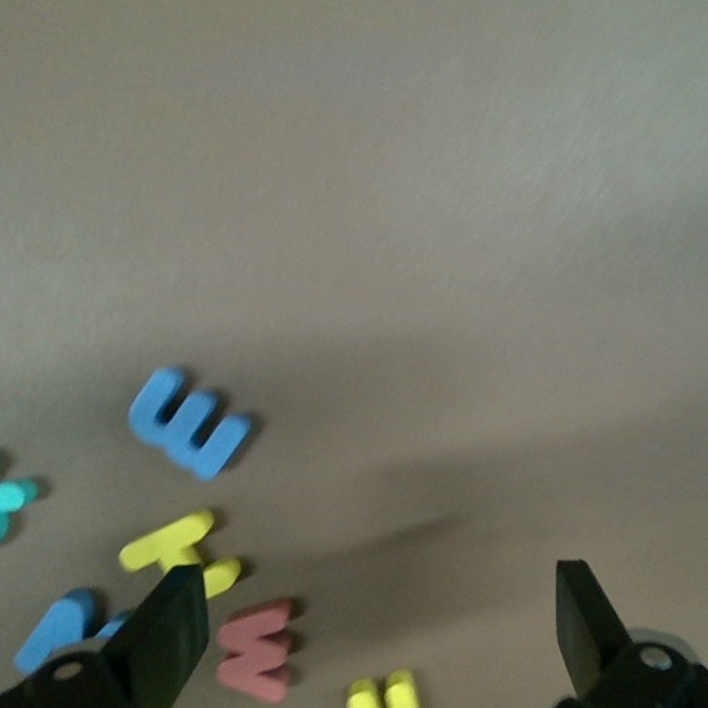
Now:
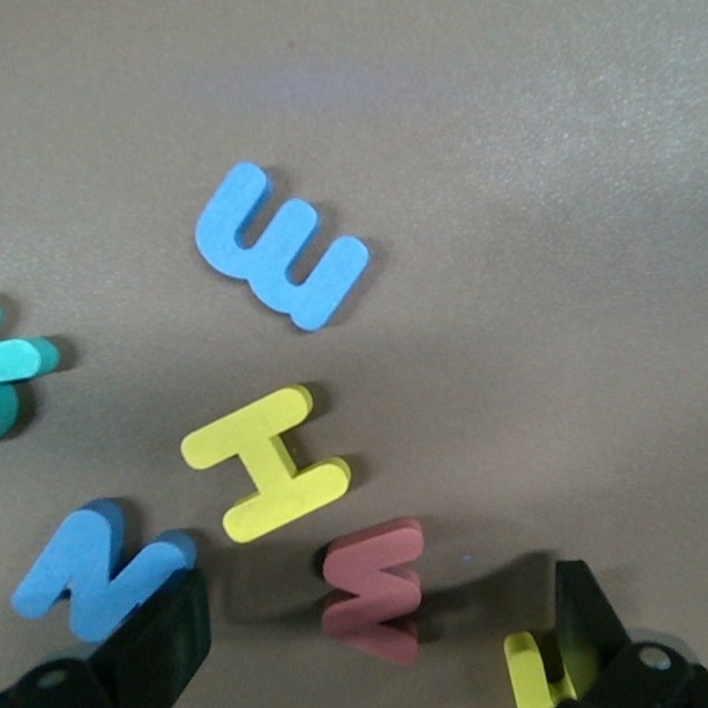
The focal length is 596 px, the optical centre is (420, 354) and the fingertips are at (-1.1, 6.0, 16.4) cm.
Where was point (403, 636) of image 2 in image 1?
[275, 682]
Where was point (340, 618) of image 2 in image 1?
[229, 670]
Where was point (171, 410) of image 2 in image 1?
[113, 529]
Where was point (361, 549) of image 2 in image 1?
[245, 622]
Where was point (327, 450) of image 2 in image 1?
[222, 555]
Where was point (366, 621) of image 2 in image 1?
[247, 672]
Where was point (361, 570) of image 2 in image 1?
[245, 637]
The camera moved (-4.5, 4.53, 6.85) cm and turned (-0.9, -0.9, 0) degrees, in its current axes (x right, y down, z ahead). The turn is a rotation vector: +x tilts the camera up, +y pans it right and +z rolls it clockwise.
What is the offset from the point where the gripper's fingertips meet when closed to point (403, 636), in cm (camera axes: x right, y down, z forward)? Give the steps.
In image 1: (275, 682)
Lens distortion: small
Without the rotation = (275, 682) rotated by (0.9, 0.9, 0) degrees = (286, 669)
Shift in x = 286 - 403 = -117 px
Pixels from centre = 286 - 420 = -134 px
Depth = (focal length * move right - pixels from centre * move ahead) / shift = (596 * (-4.5) - (-134) * 6.85) / (-117) = (-2682 - (-917.9)) / (-117) = -1764.1 / (-117) = 15.1 cm
Right of the camera = (x - centre x) * depth / focal length = (403 - 420) * 15.1 / 596 = -0.4 cm
Down from the camera = (y - centre y) * depth / focal length = (636 - 354) * 15.1 / 596 = 7.1 cm
From the fingertips = (right, down, depth) - fingertips = (-0.4, 7.1, 15.1) - (-1.1, 6.0, 16.4) = (0.7, 1.1, -1.3) cm
Would the fingertips close on that exact spot? maybe
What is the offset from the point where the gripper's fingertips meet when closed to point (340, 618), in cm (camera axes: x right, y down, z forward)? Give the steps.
In image 1: (229, 670)
Lens distortion: small
Without the rotation = (229, 670) rotated by (0.9, 0.9, 0) degrees = (241, 657)
Shift in x = 241 - 340 = -99 px
Pixels from centre = 241 - 420 = -179 px
Depth = (focal length * move right - pixels from centre * move ahead) / shift = (596 * (-4.5) - (-179) * 6.85) / (-99) = (-2682 - (-1226.15)) / (-99) = -1455.85 / (-99) = 14.7 cm
Right of the camera = (x - centre x) * depth / focal length = (340 - 420) * 14.7 / 596 = -2.0 cm
Down from the camera = (y - centre y) * depth / focal length = (618 - 354) * 14.7 / 596 = 6.5 cm
From the fingertips = (right, down, depth) - fingertips = (-2.0, 6.5, 14.7) - (-1.1, 6.0, 16.4) = (-0.9, 0.5, -1.7) cm
Would the fingertips close on that exact spot? yes
